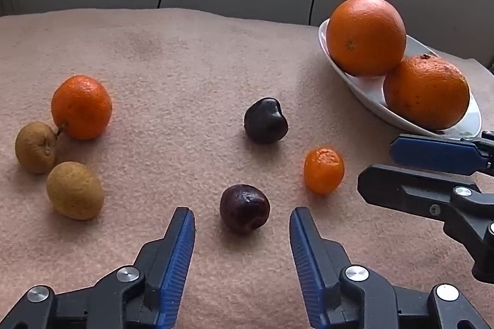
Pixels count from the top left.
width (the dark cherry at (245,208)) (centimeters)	2.4
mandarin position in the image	(82,107)
